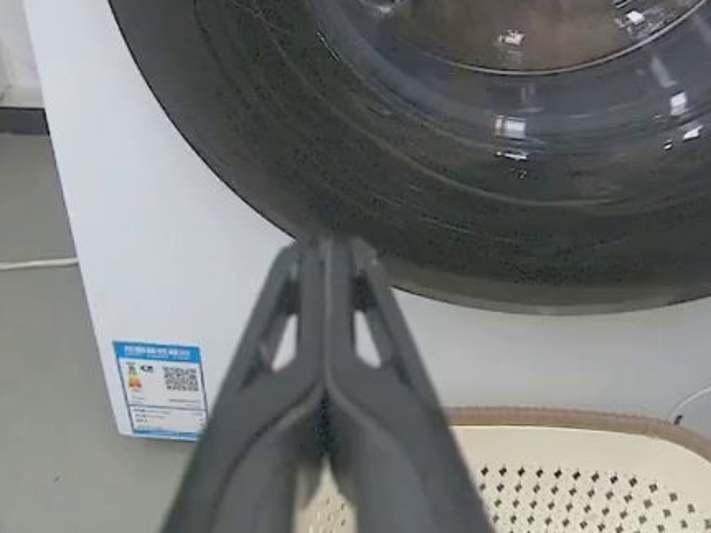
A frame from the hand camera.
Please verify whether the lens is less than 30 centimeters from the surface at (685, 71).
No
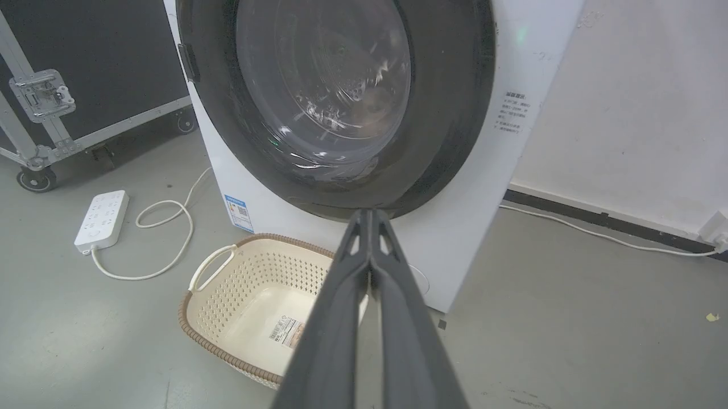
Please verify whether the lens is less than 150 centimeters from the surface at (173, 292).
Yes
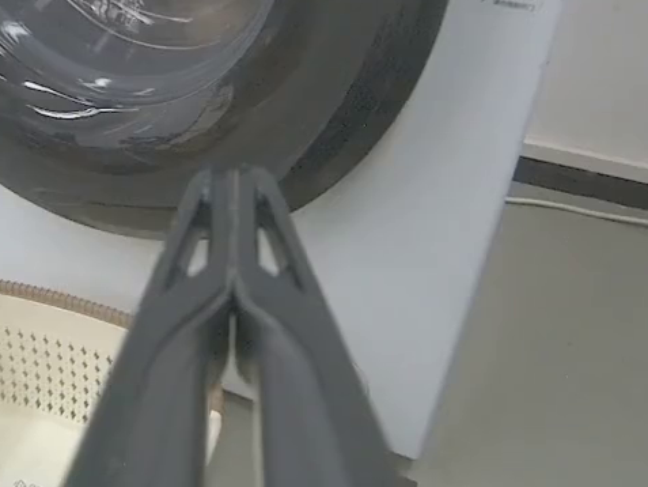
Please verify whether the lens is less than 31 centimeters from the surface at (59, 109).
No
